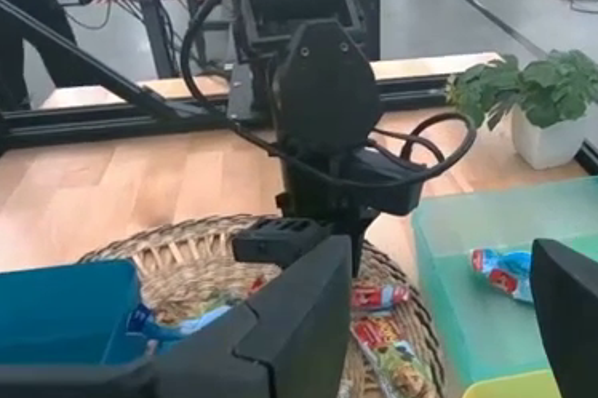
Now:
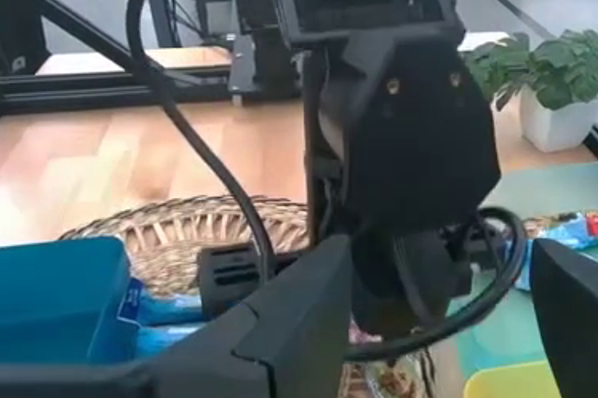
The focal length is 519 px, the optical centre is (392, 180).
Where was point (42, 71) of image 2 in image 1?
[46, 105]
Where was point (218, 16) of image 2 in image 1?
[215, 45]
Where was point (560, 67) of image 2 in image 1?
[548, 87]
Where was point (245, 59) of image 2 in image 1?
[243, 88]
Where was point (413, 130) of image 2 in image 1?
moved
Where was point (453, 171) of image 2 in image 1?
moved
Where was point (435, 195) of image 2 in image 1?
moved
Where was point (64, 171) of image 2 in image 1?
[69, 202]
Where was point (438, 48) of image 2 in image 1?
moved
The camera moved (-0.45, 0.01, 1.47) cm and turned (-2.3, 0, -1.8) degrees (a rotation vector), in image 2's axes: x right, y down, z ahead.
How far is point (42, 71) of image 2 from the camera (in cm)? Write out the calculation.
In image 1: (46, 105)
Lens distortion: small
Corrected for the turn = (46, 105) rotated by (2.3, 0, 1.8) degrees = (46, 73)
Disparity in x = 46 - 42 = 4 px, too small to triangulate
Depth: about 71.9 cm
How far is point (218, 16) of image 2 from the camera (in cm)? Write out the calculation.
In image 1: (215, 45)
Lens distortion: small
Corrected for the turn = (215, 45) rotated by (2.3, 0, 1.8) degrees = (218, 17)
Disparity in y = 17 - 16 = 1 px, too small to triangulate
Depth: about 279.7 cm
